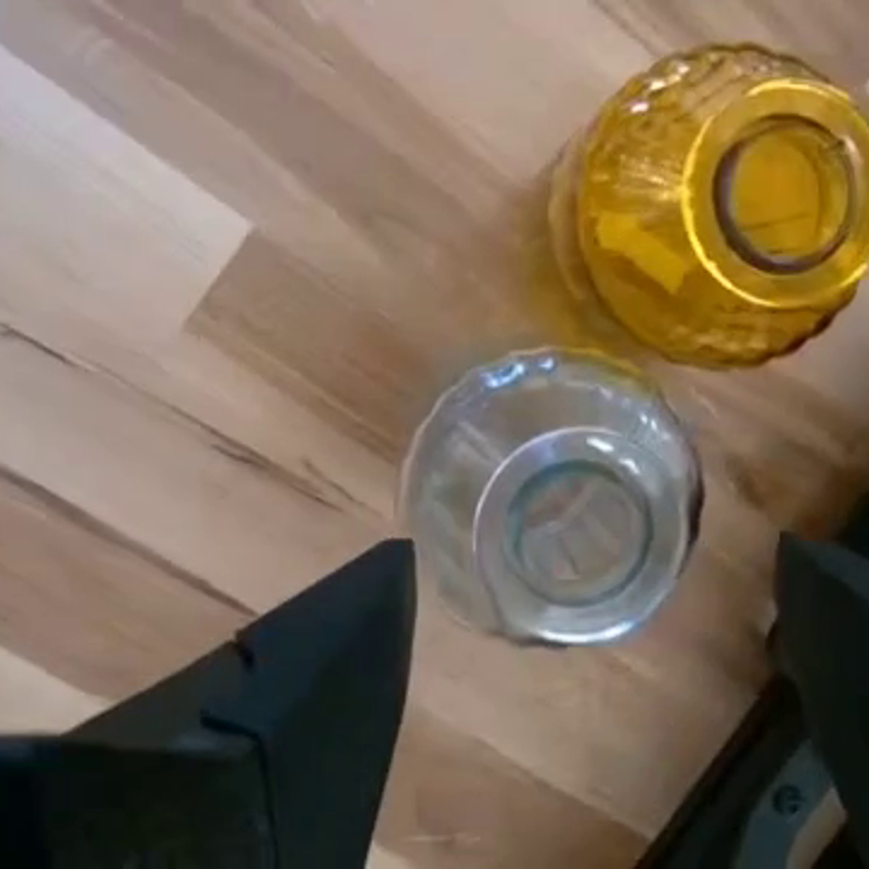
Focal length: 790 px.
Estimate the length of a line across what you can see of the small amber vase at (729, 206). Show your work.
Physical size ~ 5.8 cm
Edges: (605, 108), (849, 301)
Size in pixels = sqrt((849 - 605)**2 + (301 - 108)**2) = 311 px
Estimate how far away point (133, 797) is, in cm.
4.2
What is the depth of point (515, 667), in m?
0.234
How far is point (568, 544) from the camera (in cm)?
12.9
